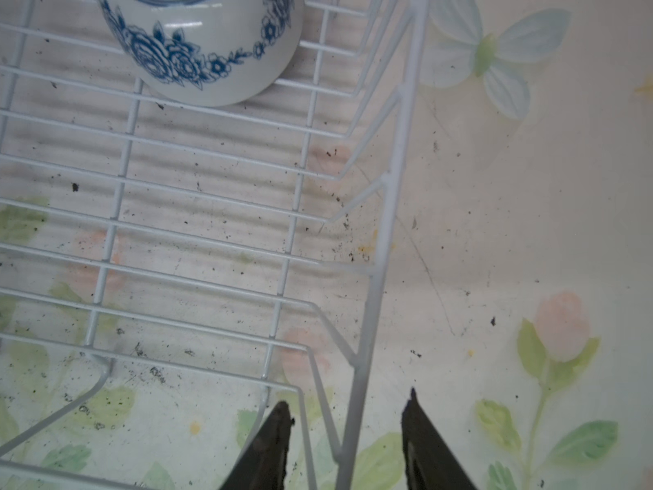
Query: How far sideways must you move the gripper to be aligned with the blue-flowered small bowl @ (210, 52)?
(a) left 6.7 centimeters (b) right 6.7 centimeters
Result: a
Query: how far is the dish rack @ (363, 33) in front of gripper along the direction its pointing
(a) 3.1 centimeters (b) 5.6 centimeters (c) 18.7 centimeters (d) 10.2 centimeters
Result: c
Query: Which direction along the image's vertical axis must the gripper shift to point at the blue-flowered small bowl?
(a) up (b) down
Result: a
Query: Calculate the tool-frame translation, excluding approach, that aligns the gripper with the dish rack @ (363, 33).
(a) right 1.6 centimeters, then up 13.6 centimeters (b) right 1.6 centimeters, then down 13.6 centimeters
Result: a
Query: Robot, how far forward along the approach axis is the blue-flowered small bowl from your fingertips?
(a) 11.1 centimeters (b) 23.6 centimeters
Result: a
